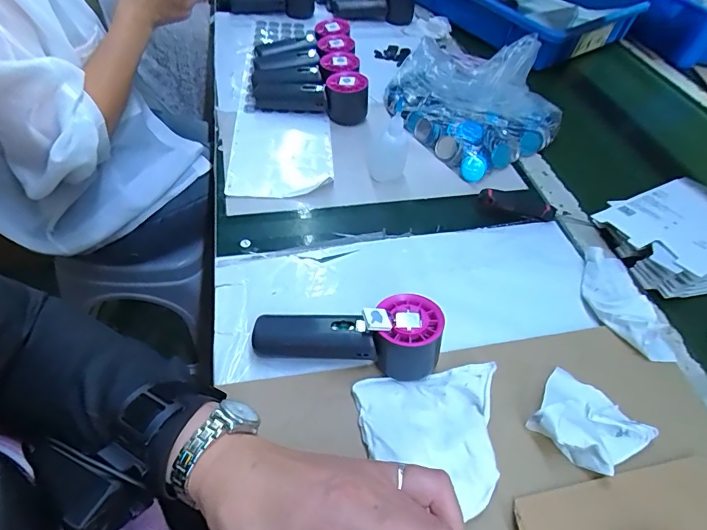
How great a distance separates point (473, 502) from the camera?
1.009 ft

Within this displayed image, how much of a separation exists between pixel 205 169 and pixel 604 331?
23.64 inches

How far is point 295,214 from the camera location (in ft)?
1.652

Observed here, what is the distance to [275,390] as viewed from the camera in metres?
0.363

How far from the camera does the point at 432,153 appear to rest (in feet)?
1.960

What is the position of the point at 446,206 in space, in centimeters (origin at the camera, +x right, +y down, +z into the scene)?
(11.3, -7.1, 53.0)

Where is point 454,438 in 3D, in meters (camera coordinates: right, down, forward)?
(0.077, 0.133, 0.335)

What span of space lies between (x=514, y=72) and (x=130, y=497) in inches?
27.12

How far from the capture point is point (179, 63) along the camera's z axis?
4.107 feet

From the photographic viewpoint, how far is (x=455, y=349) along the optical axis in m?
0.397

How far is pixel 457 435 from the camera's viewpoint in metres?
0.338

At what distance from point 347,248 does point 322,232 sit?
3.7cm

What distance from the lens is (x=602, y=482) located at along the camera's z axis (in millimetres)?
330

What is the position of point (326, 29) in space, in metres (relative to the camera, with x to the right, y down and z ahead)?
(-0.044, -0.382, 0.710)

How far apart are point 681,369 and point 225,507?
412 millimetres

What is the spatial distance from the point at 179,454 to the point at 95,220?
500 millimetres

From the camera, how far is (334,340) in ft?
1.175

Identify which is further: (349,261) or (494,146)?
(494,146)

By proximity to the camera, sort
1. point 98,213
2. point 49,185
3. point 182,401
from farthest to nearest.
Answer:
point 98,213
point 49,185
point 182,401

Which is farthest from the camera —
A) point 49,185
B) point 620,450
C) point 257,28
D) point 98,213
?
point 257,28

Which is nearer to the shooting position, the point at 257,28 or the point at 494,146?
the point at 494,146

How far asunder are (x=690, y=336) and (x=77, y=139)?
714 mm

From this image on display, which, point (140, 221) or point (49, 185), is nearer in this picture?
point (49, 185)
